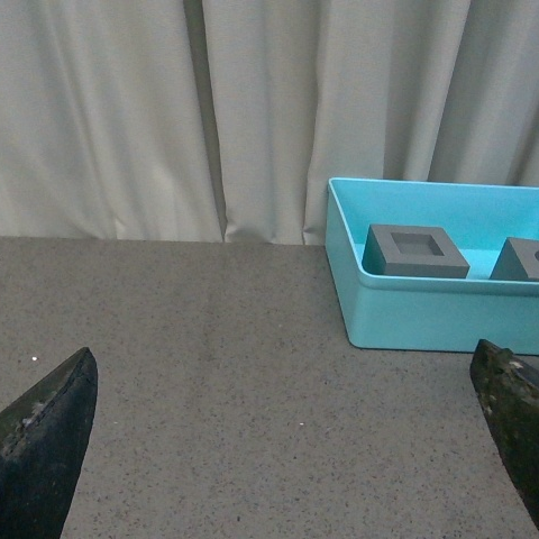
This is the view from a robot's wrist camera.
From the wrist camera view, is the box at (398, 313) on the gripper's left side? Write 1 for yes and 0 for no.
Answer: 0
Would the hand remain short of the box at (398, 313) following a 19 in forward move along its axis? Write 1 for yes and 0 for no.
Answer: 0
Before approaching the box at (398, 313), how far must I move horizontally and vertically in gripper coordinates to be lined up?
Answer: right by 6.1 in, down by 7.6 in
